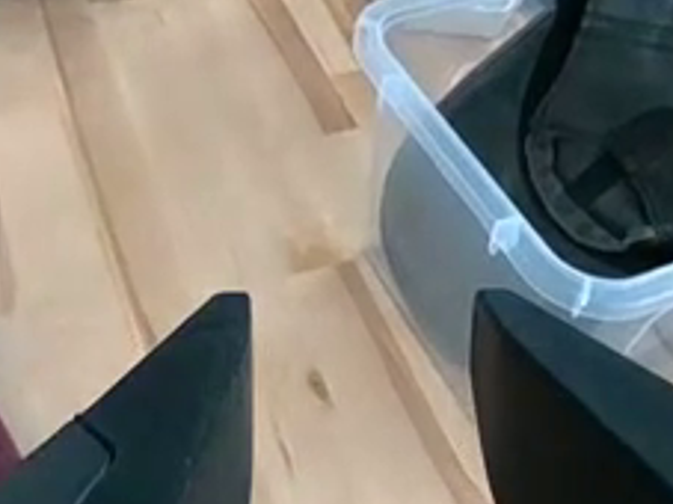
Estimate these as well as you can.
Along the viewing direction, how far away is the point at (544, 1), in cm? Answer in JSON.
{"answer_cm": 47.6}

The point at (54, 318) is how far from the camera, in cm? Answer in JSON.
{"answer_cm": 48.7}

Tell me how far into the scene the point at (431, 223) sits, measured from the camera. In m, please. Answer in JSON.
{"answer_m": 0.447}

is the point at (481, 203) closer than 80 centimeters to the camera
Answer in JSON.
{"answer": true}

